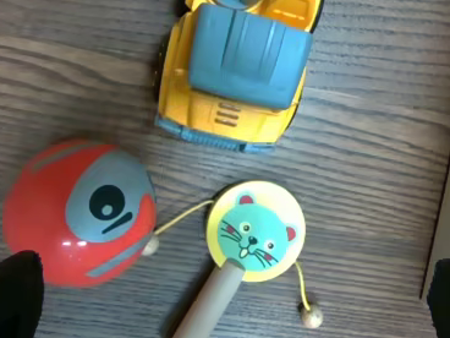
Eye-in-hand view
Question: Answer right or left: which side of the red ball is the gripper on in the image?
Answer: right

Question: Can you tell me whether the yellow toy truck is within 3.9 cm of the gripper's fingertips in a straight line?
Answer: no

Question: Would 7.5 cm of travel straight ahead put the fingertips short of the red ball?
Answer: no

